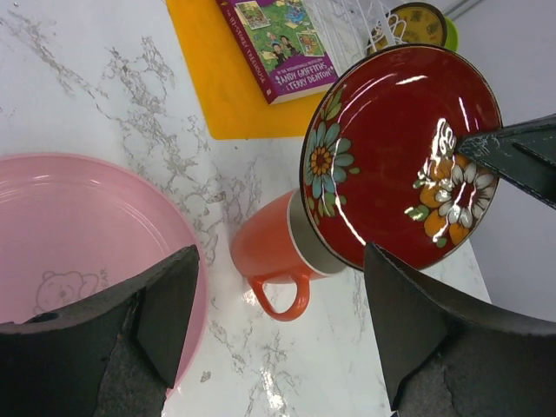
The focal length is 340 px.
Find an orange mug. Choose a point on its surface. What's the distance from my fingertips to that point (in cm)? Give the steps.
Where the fingertips would meet: pixel (279, 252), depth ≈ 14.9 cm
Orange mug: pixel (276, 248), depth ≈ 27.8 cm
Ahead = object depth − fingertip depth = 27.8 − 14.9 = 12.9 cm
Right of the fingertips ≈ -0.3 cm
Down from the fingertips ≈ 1.2 cm
Total distance = √(ahead² + right² + down²) = √(12.9² + (-0.3)² + 1.2²) = 13.0 cm
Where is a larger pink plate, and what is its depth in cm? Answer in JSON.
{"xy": [85, 225], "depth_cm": 26.5}
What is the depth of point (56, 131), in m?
0.272
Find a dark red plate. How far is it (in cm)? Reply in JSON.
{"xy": [387, 182], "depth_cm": 24.6}
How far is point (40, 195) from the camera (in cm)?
24.4
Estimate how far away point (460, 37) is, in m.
0.807
